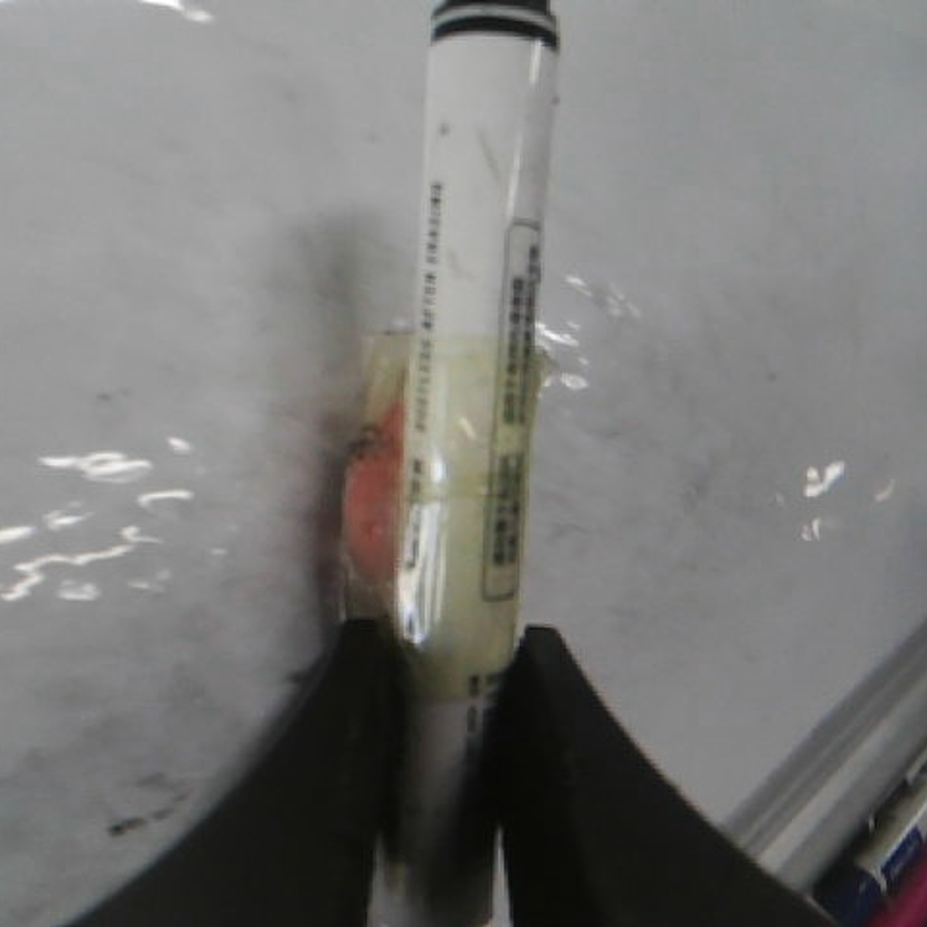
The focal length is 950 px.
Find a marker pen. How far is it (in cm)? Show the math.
Pixel: (472, 381)
Endpoints: (403, 458), (528, 466)
Size in the image = sqrt((528 - 403)^2 + (466 - 458)^2) = 125 px
True size: about 1.3 cm
Distance = focal length * true size / size in the image = 950 * 1.3 / 125 = 9.9 cm
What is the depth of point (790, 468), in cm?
20.2
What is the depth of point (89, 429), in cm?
11.4
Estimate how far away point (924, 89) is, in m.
0.26
